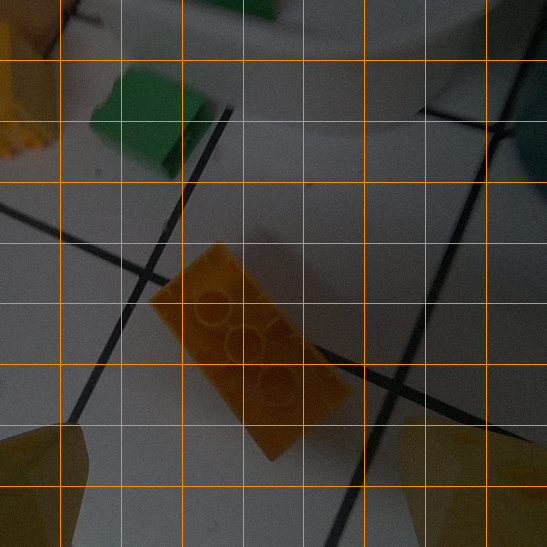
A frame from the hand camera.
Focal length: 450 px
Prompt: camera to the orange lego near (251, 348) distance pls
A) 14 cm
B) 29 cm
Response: A) 14 cm

